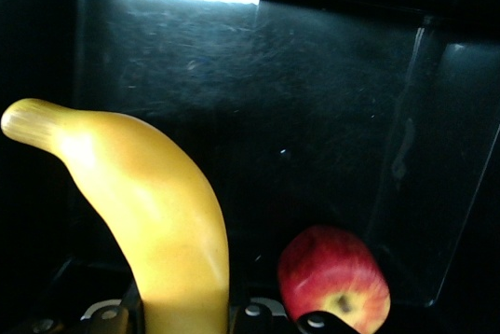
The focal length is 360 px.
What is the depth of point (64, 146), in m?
0.119
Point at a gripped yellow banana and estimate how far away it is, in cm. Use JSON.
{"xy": [154, 199], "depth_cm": 11.2}
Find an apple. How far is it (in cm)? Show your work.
Position in the image: (330, 273)
Endpoints: (278, 264), (388, 291)
Size in pixels = √((388 - 278)² + (291 - 264)²) = 113 px
Actual size ≈ 7.3 cm
Distance from the camera = focal length · actual size / size in pixels = 360 · 7.3 / 113 = 23.3 cm
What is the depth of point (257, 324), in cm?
11.0
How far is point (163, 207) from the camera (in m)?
0.113
